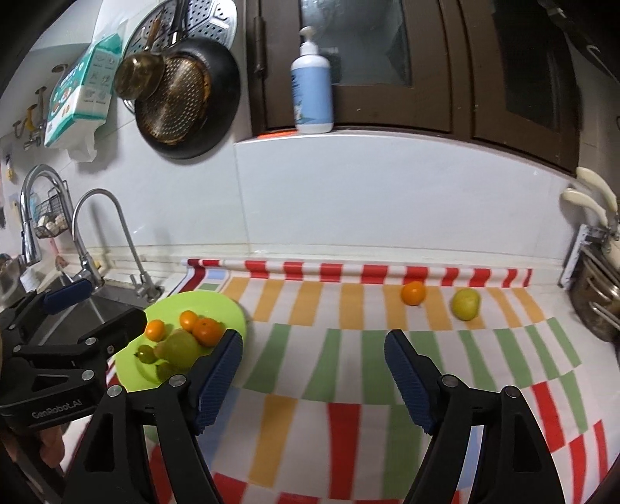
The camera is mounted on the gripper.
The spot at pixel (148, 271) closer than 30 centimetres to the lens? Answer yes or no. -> no
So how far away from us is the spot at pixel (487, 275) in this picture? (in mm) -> It's roughly 358 millimetres from the lens.
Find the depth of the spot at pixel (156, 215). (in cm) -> Depth: 43.0 centimetres.
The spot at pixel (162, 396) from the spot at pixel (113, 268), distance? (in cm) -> ~70.5 centimetres
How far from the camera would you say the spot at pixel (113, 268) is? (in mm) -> I'd say 520 millimetres.
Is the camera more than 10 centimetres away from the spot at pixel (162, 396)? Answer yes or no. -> no
